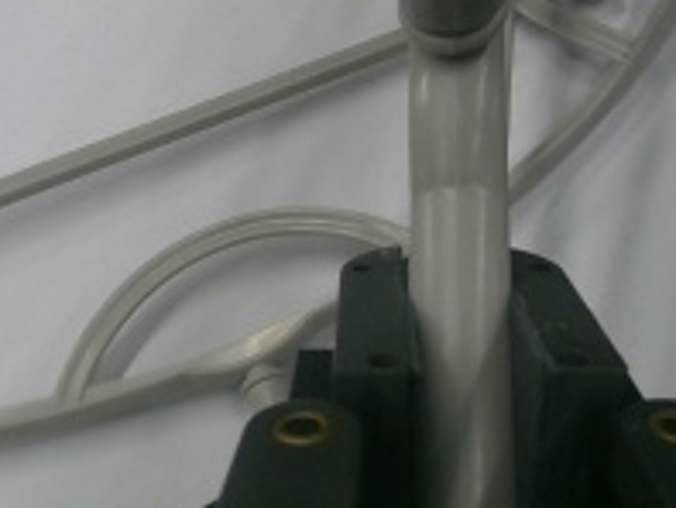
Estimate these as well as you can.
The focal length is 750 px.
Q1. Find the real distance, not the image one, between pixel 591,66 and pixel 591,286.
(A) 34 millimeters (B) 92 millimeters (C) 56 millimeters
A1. (B) 92 millimeters

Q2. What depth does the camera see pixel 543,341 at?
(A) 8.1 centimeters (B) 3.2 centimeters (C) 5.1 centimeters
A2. (A) 8.1 centimeters

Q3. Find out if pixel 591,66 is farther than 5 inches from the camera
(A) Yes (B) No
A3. (A) Yes

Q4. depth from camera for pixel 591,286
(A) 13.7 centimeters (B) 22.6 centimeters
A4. (B) 22.6 centimeters

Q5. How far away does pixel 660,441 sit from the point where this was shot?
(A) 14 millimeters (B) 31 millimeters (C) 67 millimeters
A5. (C) 67 millimeters

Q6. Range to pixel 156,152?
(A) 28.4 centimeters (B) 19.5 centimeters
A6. (A) 28.4 centimeters

